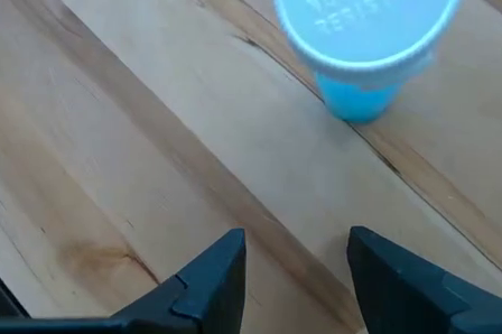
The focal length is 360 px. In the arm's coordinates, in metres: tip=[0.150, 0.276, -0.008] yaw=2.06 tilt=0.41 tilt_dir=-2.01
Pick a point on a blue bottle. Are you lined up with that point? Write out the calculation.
Blue bottle: pixel (369, 28)
Going straight down, the gripper lands at: (307, 236)
Offset right in the image ≈ 0.017 m
Offset up in the image ≈ 0.043 m
Image right, in the arm's axes = (cos(yaw), sin(yaw)) = (cos(2.06), sin(2.06)) = (-0.470, 0.883)
Image up, in the arm's axes = (-sin(yaw), cos(yaw)) = (-0.883, -0.470)
Move = offset right * image right + offset up * image up = 0.017 * (-0.470, 0.883) + 0.043 * (-0.883, -0.470) = (-0.046, -0.005) m
Target = tip + move = (0.150, 0.276) + (-0.046, -0.005) = (0.104, 0.271) m
Distance to move = sqrt((-0.046)^2 + (-0.005)^2) = 0.046 m
Lined up (within 0.02 m)? 0.046 >= 0.02, so no
